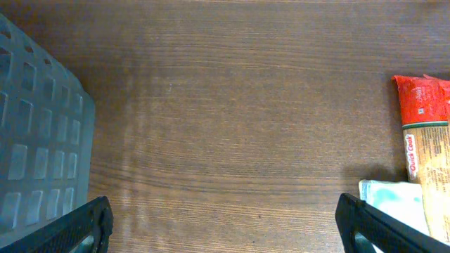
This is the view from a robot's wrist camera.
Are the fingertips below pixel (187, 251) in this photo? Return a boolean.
False.
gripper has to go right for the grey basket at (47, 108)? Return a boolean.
False
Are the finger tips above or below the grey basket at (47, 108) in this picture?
The finger tips appear below the grey basket at (47, 108) in the picture.
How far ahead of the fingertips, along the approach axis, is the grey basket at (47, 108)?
Projected onto the approach axis, the distance from the fingertips to the grey basket at (47, 108) comes to 131 mm.
